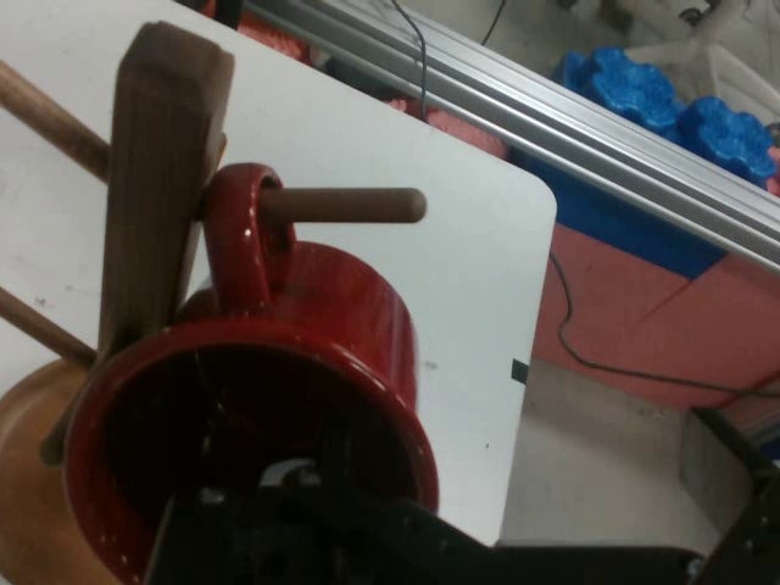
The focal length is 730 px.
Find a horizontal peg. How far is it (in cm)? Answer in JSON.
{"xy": [347, 206], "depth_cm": 19.3}
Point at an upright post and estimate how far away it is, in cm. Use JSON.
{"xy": [157, 170], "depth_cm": 18.8}
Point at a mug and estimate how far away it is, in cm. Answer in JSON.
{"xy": [237, 237], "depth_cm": 19.5}
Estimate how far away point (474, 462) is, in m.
0.516
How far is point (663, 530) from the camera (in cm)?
121.9
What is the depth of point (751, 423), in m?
1.232
